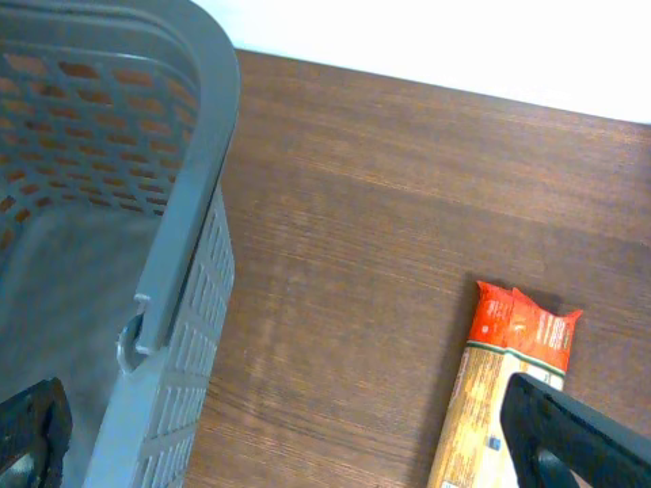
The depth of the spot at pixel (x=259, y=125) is 52.6 cm.
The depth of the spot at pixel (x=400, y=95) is 53.9 cm.
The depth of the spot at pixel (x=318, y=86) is 54.5 cm.
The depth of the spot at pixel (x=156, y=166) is 34.5 cm.
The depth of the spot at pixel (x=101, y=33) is 22.6 cm.
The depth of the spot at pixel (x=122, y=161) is 34.9 cm.
